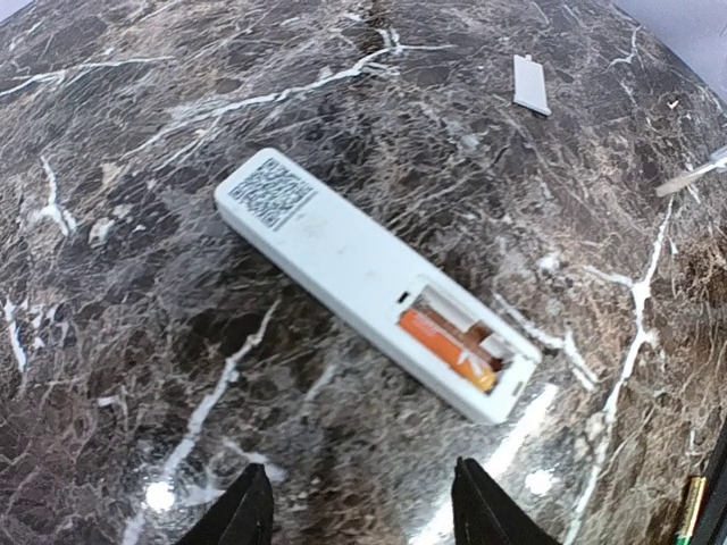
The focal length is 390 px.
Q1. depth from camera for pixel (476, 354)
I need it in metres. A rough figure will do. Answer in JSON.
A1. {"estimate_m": 0.14}

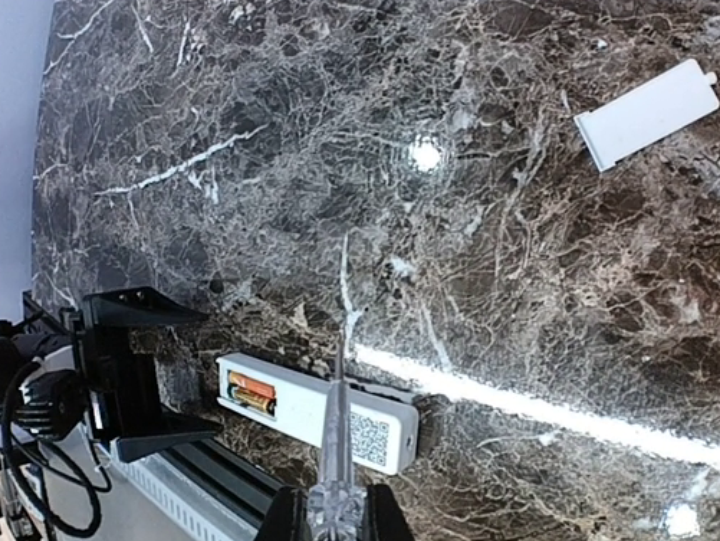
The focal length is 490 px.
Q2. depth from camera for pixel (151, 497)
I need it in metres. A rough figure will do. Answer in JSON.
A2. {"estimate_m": 0.45}

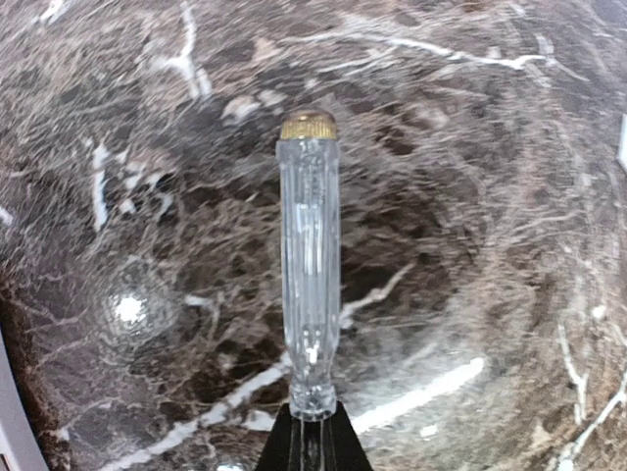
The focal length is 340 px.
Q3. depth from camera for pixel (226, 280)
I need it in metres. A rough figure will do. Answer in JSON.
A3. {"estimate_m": 0.13}

